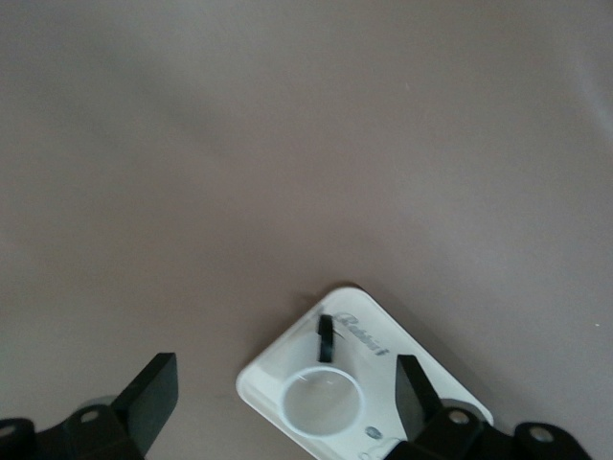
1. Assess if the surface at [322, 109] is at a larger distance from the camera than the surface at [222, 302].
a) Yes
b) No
b
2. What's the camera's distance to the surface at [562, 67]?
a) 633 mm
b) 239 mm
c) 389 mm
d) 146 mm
c
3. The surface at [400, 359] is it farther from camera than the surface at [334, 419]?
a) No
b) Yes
a
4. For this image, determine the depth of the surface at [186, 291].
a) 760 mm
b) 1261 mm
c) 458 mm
c
